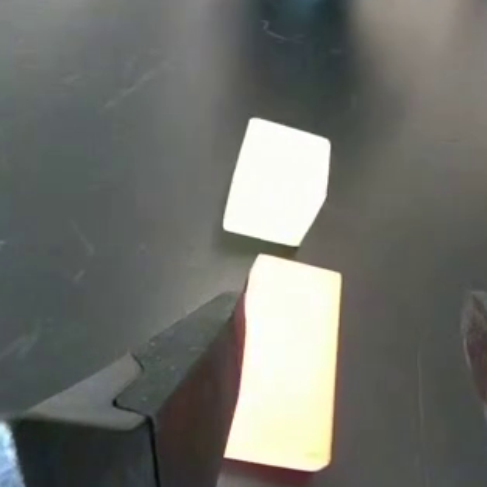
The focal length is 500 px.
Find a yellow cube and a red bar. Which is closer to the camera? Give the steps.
Yellow cube: pixel (276, 183), depth ≈ 16.3 cm
Red bar: pixel (283, 363), depth ≈ 14.2 cm
Comparison: 14.2 < 16.3
Closer: red bar
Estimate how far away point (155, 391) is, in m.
0.063
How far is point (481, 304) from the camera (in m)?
0.099
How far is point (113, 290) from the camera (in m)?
0.155
